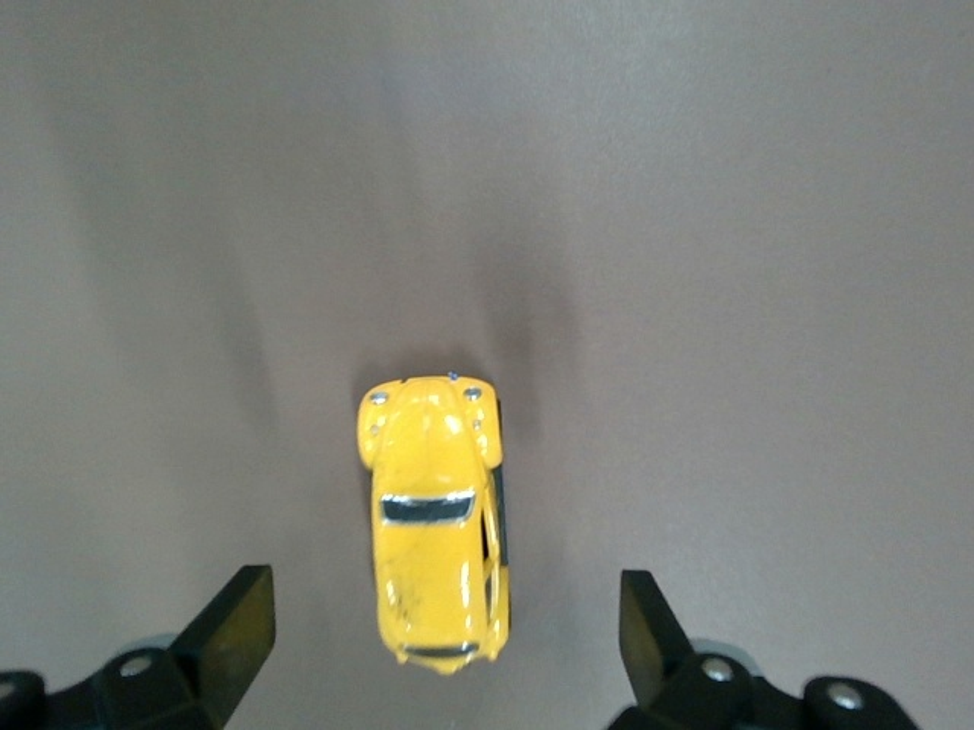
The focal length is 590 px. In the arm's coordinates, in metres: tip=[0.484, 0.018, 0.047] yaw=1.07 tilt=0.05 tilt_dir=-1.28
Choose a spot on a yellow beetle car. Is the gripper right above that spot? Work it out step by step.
Yellow beetle car: at (431, 452)
Going straight down, the gripper lands at: (456, 554)
Gap right in the picture ~ -0.007 m
Gap up in the picture ~ 0.030 m
Picture right, in the arm's axes = (cos(yaw), sin(yaw)) = (cos(1.07), sin(1.07)) = (0.480, 0.877)
Picture up, in the arm's axes = (-sin(yaw), cos(yaw)) = (-0.877, 0.480)
Move = gap right * picture right + gap up * picture up = -0.007 * (0.480, 0.877) + 0.030 * (-0.877, 0.480) = (-0.030, 0.008) m
New position = tip + move = (0.484, 0.018) + (-0.030, 0.008) = (0.454, 0.026) m
Length of the move = sqrt((-0.030)**2 + 0.008**2) = 0.031 m
Lined up (within 0.02 m)? 0.031 >= 0.02, so no
